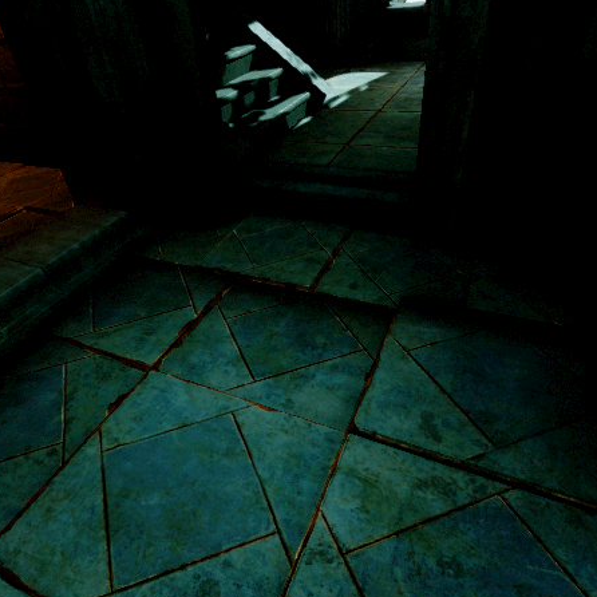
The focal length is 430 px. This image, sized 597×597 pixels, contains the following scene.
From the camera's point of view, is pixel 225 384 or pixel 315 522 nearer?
pixel 315 522

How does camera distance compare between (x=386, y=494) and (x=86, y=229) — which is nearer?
(x=386, y=494)

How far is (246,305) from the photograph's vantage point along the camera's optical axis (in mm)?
2435

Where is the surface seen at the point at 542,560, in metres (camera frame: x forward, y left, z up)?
(1.28, -0.71, -0.76)

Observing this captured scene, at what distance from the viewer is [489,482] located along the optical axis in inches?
58.0

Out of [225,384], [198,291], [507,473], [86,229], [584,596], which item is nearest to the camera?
[584,596]

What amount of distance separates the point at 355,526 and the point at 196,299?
5.00 feet

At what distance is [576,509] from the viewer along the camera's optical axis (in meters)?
1.39

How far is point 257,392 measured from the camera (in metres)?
1.93

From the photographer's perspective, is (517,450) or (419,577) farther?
(517,450)

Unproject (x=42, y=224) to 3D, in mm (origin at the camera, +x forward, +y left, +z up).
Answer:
(3250, 1993, 578)

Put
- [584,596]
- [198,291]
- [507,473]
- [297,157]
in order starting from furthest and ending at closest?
[297,157], [198,291], [507,473], [584,596]

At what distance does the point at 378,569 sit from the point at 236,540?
460 millimetres

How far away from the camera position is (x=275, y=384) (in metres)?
1.96

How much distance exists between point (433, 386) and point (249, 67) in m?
4.26

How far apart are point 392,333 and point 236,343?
0.79 metres

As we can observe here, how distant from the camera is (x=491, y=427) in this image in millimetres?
1643

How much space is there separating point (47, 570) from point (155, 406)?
2.21 feet

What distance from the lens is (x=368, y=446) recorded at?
5.27 feet

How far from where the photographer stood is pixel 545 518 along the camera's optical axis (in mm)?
1371

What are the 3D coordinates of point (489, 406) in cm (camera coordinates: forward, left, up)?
(172, -75, -42)

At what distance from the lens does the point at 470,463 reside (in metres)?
1.54

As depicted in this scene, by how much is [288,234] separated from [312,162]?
1.08m
